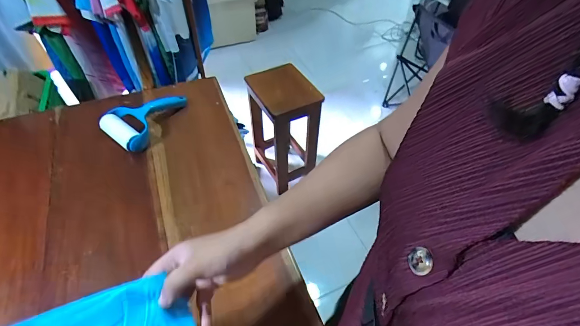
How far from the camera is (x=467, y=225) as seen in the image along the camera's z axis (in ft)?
0.604

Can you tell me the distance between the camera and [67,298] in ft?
1.597

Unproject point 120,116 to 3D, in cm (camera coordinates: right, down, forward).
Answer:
(-38.0, -10.5, 70.3)

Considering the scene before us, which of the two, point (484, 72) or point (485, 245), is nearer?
point (485, 245)

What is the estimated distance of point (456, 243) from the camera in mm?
186

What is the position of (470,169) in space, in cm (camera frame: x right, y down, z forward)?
(11.5, 0.4, 19.9)

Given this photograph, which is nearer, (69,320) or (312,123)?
(69,320)

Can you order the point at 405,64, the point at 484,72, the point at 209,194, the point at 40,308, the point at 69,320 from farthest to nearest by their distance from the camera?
the point at 405,64
the point at 209,194
the point at 40,308
the point at 69,320
the point at 484,72

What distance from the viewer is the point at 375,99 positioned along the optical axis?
2.487 metres

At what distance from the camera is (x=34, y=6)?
3.215 feet

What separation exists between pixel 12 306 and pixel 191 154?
34.3 cm

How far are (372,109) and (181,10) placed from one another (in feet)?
5.761

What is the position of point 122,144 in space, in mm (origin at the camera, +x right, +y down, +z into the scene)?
(-353, -40, 661)

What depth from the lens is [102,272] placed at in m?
0.525

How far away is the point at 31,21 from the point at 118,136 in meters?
0.649

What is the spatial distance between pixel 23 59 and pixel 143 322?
1463 millimetres

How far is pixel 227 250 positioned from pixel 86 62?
3.891 feet

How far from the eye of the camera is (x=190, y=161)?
0.594m

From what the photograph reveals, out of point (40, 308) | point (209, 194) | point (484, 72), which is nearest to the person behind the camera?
point (484, 72)

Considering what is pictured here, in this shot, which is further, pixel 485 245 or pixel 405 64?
pixel 405 64

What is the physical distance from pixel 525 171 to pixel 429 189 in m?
0.060

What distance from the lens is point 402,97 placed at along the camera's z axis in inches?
83.05

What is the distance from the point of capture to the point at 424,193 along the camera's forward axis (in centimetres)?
22.1
